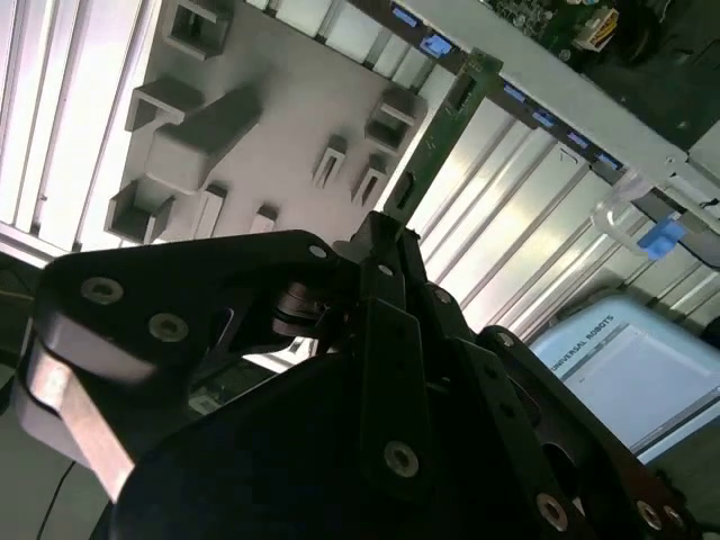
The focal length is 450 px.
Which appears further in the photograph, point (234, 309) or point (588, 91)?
point (588, 91)

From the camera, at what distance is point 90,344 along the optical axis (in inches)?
2.66

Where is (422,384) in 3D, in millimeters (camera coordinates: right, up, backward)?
(12, -22, -83)

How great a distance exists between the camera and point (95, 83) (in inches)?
13.76

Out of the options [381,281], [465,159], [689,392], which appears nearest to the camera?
[381,281]

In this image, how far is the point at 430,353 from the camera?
0.11m

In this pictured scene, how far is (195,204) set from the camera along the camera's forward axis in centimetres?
39.2

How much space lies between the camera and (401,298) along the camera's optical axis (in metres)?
0.11

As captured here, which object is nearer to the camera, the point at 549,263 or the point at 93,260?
the point at 93,260

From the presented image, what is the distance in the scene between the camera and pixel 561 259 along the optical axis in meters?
0.42

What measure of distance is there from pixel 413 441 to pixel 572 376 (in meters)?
0.44

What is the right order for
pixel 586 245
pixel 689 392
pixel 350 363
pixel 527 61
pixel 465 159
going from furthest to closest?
1. pixel 689 392
2. pixel 586 245
3. pixel 465 159
4. pixel 527 61
5. pixel 350 363

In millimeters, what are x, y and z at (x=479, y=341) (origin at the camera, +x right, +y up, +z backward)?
(33, -20, -121)

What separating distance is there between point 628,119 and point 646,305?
324 mm

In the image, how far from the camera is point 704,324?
0.45 meters

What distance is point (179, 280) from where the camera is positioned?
0.08m

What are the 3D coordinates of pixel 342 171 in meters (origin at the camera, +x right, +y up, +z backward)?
(-0.013, 0.079, -0.371)

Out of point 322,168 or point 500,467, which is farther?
point 322,168

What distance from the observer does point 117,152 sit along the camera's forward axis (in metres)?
0.38

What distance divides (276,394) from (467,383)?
0.04 meters

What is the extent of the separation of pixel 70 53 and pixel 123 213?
12.6cm

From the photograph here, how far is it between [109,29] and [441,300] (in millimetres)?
345

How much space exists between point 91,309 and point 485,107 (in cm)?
33.9
